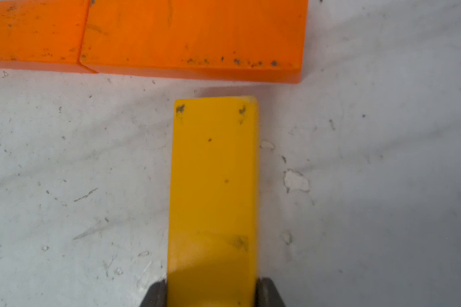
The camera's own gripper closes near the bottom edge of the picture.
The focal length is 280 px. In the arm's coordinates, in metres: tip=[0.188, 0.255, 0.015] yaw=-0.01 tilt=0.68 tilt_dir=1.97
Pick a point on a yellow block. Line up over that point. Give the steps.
Yellow block: at (212, 181)
Spot straight below the gripper: (213, 296)
Offset right in the picture ≈ 0.005 m
Offset up in the picture ≈ 0.035 m
Picture right, in the arm's axes = (cos(yaw), sin(yaw)) = (cos(-0.01), sin(-0.01)) = (1.000, -0.010)
Picture up, in the arm's axes = (-sin(yaw), cos(yaw)) = (0.010, 1.000)
Move = offset right * picture right + offset up * picture up = 0.005 * (1.000, -0.010) + 0.035 * (0.010, 1.000) = (0.005, 0.035) m
Goal = tip + move = (0.188, 0.255) + (0.005, 0.035) = (0.193, 0.290) m
Distance to move = sqrt(0.005^2 + 0.035^2) = 0.035 m
Lined up before moving (within 0.02 m)? 0.035 >= 0.02, so no
